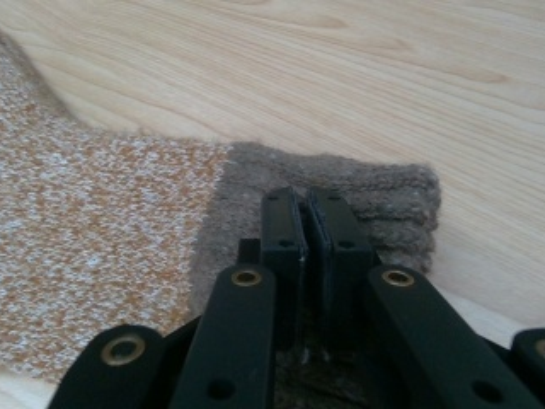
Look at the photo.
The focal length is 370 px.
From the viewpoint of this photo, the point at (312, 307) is 85 mm away.
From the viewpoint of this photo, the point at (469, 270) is 129 mm away.
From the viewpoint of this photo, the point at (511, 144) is 156 mm away.
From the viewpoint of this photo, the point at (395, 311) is 63 mm away.
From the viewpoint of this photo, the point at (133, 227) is 123 mm away.
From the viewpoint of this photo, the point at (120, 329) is 61 mm away.
